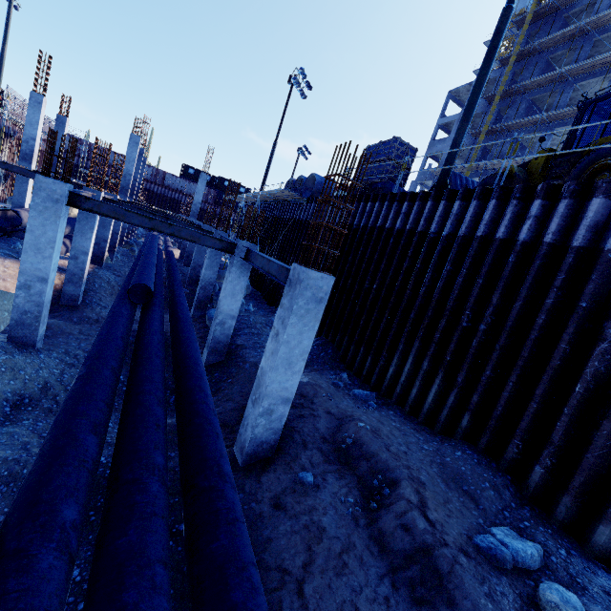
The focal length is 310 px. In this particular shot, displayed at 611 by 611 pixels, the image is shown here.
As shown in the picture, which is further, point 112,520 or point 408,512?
point 408,512

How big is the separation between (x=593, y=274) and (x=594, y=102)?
7.67m

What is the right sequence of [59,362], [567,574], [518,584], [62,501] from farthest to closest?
[59,362], [567,574], [518,584], [62,501]

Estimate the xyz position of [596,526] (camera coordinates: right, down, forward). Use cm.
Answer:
(450, 342, 473)

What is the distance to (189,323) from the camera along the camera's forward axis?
926 centimetres

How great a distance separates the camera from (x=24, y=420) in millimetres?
6320

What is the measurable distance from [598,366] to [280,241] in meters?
16.1

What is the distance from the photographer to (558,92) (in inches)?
1163

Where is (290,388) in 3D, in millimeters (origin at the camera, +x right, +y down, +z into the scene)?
(-278, 1553, 5746)

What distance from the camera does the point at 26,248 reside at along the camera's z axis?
7473mm

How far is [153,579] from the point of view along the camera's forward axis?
265 cm

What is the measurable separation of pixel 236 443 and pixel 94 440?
284 cm

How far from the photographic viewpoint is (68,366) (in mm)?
8383

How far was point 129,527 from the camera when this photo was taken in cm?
299

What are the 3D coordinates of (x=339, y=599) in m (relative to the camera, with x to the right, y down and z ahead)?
(0.41, 3.59, 3.73)

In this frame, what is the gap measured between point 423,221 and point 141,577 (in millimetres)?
9454

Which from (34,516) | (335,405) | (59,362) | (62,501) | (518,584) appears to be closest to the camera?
(34,516)

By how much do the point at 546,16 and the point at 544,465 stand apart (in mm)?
47709

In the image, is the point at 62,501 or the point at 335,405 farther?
the point at 335,405

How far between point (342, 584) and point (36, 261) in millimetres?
9335

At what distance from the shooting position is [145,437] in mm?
4176

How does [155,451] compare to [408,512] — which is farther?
[408,512]

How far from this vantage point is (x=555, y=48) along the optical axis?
30.8m
